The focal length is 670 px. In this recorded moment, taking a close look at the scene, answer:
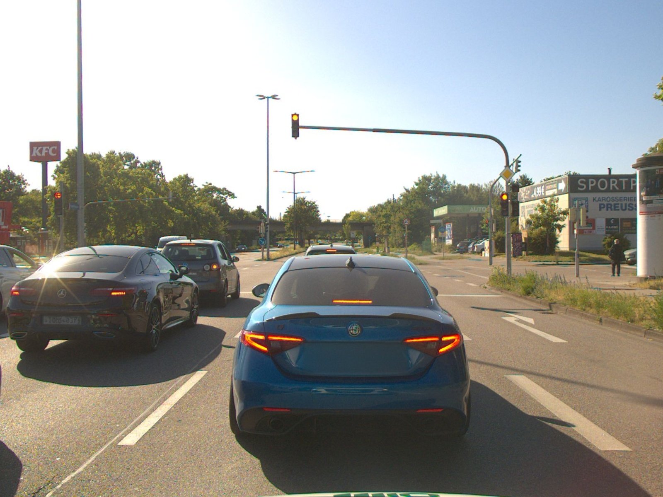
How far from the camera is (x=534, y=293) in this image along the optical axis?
19196 millimetres

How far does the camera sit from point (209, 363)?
28.3 ft

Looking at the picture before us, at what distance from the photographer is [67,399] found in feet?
21.4

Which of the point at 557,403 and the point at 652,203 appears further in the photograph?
the point at 652,203

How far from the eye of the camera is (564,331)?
12.4 metres

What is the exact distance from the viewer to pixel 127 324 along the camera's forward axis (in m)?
8.58

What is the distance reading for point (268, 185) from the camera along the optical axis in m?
61.4

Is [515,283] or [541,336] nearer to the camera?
[541,336]

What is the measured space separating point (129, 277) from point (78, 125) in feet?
61.5

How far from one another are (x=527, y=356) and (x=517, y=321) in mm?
4715

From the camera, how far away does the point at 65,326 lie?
8471 millimetres

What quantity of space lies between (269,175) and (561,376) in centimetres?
5461

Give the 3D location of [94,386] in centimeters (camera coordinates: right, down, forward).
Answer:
(-256, 141, 730)

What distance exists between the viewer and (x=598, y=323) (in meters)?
13.6

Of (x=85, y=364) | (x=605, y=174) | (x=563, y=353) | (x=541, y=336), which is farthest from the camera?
(x=605, y=174)

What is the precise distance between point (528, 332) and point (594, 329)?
1501 millimetres

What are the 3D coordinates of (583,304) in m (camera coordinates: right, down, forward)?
(5.85, 1.23, 15.40)

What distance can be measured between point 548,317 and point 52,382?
10.7 m

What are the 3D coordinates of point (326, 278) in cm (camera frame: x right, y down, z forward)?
(-4, 22, 512)

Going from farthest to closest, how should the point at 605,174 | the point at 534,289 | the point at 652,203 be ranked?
1. the point at 605,174
2. the point at 652,203
3. the point at 534,289

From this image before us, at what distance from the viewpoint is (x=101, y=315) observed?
28.1ft

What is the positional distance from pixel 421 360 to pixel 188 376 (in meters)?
4.02

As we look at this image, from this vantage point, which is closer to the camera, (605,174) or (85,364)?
(85,364)
